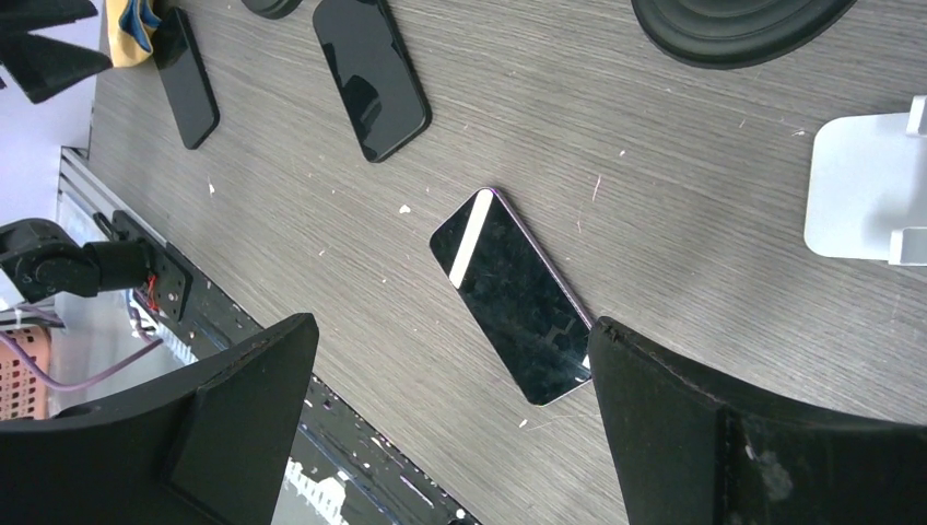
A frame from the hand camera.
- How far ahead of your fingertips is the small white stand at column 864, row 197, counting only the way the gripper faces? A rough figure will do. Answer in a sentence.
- Moving straight along its axis, the tool tip reaches the level of the small white stand at column 864, row 197 after 3 in.
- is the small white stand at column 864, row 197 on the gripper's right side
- yes
